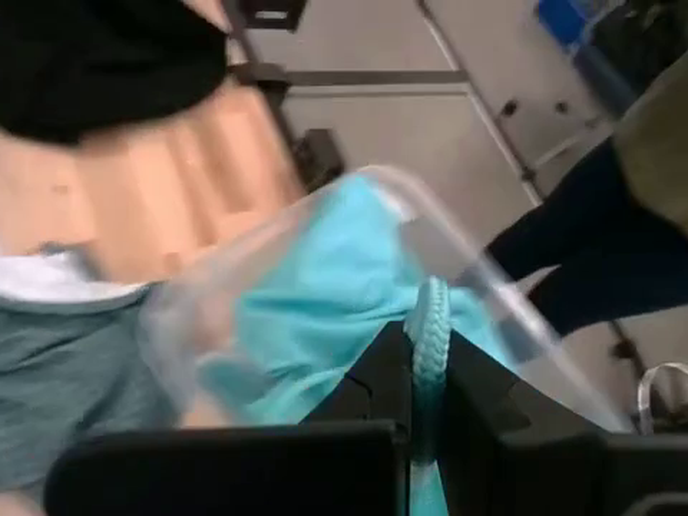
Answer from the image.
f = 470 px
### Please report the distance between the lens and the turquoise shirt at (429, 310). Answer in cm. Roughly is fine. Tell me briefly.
The estimated depth of the turquoise shirt at (429, 310) from the camera is 9cm.

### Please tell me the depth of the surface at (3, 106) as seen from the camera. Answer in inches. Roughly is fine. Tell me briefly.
Measured from the camera, the surface at (3, 106) is 15in away.

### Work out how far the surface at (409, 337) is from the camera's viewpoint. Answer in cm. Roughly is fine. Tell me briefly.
In camera coordinates, the surface at (409, 337) has a depth of 9cm.

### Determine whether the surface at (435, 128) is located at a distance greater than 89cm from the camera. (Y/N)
Y.

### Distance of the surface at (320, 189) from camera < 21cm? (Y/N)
N.

